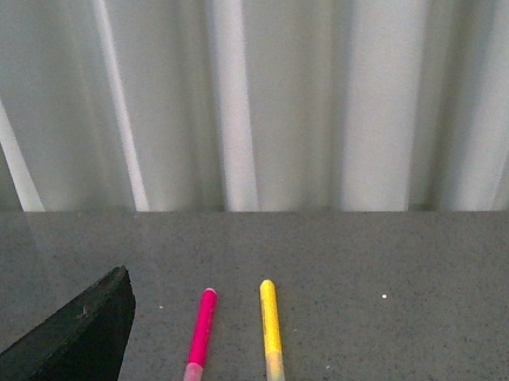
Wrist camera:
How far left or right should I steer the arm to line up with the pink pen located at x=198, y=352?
8.2 cm left.
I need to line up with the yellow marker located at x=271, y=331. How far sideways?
1.6 cm left or so.
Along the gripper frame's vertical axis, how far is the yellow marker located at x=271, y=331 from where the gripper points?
The gripper should go 28.1 cm down.
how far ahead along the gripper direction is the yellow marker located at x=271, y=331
About 23.9 cm.
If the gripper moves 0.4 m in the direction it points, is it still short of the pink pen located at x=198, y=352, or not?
No.
